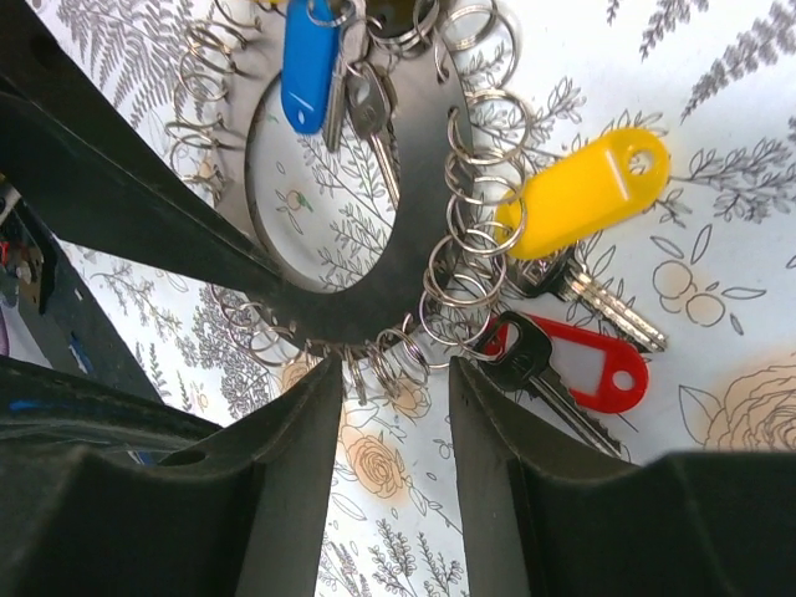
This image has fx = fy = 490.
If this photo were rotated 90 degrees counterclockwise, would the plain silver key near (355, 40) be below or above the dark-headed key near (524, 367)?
below

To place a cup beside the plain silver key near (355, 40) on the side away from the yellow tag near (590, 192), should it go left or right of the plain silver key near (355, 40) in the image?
left

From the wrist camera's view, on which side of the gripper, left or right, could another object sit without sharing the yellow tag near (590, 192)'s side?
left

